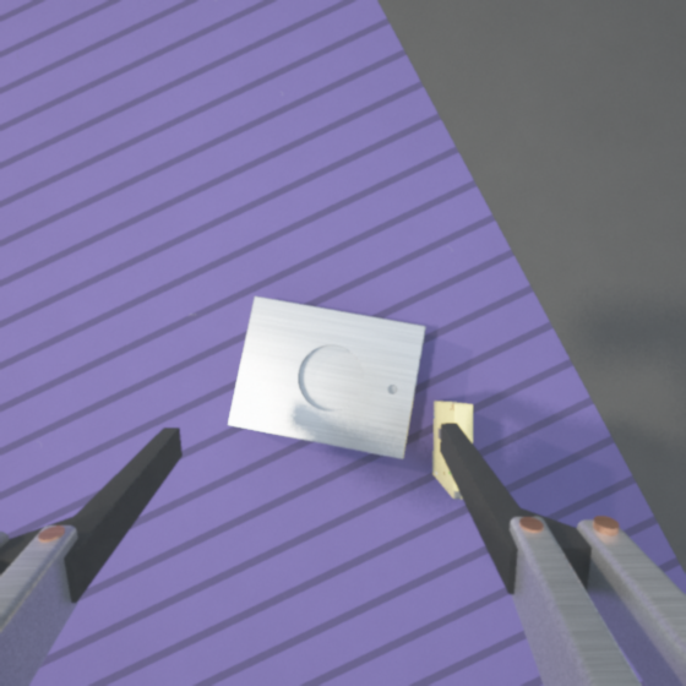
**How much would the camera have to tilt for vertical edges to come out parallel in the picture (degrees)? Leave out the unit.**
83

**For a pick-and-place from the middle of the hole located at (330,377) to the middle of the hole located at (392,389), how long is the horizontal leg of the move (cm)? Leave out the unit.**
3.0

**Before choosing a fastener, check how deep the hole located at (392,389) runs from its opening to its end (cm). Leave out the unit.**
0.5

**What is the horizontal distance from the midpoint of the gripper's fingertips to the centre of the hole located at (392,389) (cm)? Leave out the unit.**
3.5

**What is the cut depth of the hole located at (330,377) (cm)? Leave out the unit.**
0.6

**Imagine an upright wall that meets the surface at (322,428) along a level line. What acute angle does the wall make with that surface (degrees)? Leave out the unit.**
90

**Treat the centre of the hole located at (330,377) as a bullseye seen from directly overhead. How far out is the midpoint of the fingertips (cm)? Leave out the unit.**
2.2

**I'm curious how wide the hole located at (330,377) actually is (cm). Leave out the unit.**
3.2

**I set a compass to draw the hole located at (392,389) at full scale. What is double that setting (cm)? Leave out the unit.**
0.5

